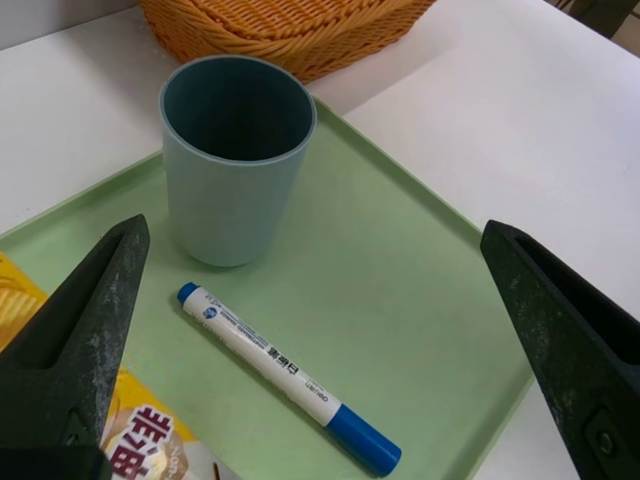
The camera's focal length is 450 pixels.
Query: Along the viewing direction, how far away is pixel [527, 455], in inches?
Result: 10.2
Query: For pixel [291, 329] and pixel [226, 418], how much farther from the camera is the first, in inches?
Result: 1.4
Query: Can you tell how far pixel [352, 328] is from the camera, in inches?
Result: 10.8
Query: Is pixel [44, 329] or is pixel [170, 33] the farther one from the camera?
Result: pixel [170, 33]
